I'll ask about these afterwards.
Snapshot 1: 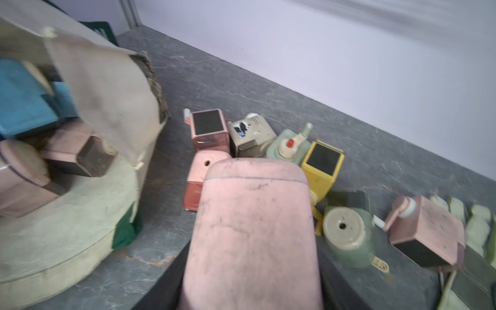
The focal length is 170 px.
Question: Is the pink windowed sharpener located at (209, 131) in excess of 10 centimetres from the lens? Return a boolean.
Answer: True

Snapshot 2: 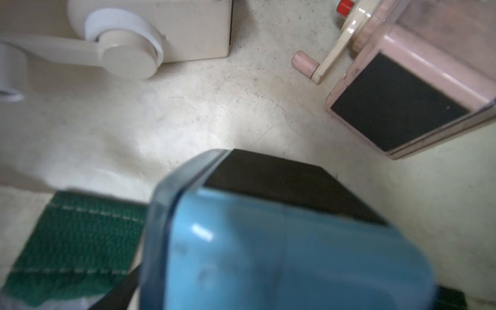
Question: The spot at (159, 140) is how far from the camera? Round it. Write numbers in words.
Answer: Ten centimetres

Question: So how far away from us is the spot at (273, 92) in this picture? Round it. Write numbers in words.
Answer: Twelve centimetres

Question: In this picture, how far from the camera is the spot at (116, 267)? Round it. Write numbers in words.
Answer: Eight centimetres

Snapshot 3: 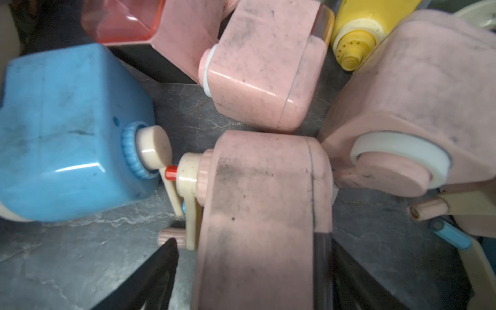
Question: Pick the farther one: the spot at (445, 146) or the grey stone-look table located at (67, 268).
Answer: The grey stone-look table located at (67, 268)

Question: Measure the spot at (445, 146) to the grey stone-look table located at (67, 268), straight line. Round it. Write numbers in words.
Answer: Twenty-one centimetres

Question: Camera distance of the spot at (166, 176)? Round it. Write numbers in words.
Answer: Ten centimetres

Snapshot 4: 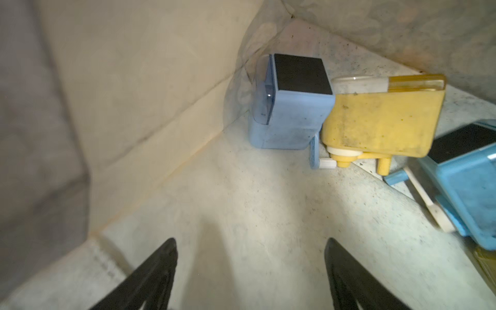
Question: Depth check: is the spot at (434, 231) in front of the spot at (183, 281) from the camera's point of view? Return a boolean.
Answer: False

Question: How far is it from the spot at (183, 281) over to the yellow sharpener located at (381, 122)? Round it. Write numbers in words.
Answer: Twenty-one centimetres

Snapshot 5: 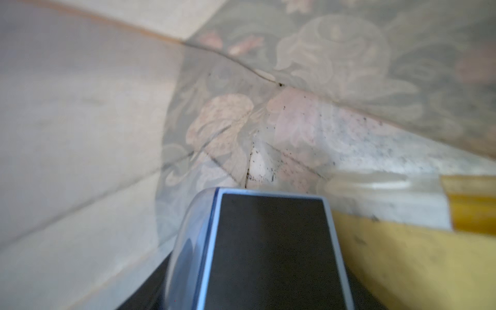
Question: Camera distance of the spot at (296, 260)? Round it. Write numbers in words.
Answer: Six centimetres

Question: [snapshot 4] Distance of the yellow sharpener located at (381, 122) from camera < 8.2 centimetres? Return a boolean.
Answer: False

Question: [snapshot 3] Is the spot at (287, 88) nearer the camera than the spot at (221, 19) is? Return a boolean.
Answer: True

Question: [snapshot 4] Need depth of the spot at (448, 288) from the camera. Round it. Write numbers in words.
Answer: Fourteen centimetres

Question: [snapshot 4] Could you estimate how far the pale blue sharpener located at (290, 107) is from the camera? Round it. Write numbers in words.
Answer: Fourteen centimetres

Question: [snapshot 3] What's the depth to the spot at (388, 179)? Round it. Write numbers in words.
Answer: Eight centimetres

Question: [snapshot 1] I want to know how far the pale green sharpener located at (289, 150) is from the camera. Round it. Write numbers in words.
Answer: Twenty-five centimetres

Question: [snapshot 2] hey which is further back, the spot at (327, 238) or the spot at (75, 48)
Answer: The spot at (75, 48)

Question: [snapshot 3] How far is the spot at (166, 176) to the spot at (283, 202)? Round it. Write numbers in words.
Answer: Seven centimetres

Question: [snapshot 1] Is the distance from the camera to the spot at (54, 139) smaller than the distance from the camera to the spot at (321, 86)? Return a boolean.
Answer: True

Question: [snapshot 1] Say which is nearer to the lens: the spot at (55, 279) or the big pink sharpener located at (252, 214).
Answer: The big pink sharpener located at (252, 214)

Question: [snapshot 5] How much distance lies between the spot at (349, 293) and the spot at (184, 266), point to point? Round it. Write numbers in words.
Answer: Six centimetres

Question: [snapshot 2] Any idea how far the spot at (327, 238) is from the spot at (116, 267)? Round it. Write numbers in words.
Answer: Nine centimetres

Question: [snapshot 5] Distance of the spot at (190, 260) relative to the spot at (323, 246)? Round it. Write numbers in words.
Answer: Five centimetres

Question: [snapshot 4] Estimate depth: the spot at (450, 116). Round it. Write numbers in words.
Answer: Fifteen centimetres

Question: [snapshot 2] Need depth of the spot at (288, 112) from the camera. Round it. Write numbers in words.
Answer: Twelve centimetres

